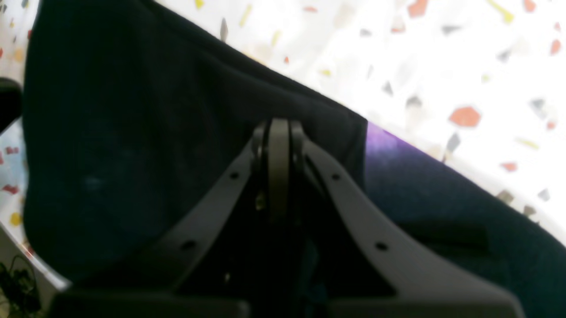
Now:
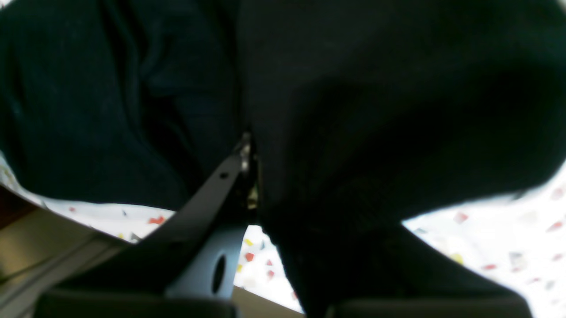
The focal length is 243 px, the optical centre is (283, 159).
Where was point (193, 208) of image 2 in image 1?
on the gripper
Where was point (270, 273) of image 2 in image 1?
out of view
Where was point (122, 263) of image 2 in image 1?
on the gripper
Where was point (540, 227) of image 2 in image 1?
out of view
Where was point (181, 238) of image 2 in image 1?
on the gripper
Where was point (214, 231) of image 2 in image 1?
on the gripper
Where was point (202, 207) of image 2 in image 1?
on the gripper
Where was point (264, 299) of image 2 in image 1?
out of view
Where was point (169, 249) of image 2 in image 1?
on the gripper
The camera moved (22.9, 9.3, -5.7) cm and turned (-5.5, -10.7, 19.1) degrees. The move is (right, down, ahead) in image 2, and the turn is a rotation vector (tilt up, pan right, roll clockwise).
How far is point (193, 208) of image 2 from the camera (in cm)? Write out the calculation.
In image 1: it moves with the camera, so can't triangulate
Estimated depth: about 6.9 cm
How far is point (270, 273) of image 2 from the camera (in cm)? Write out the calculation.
In image 1: out of view, so can't triangulate
Estimated depth: about 21.4 cm
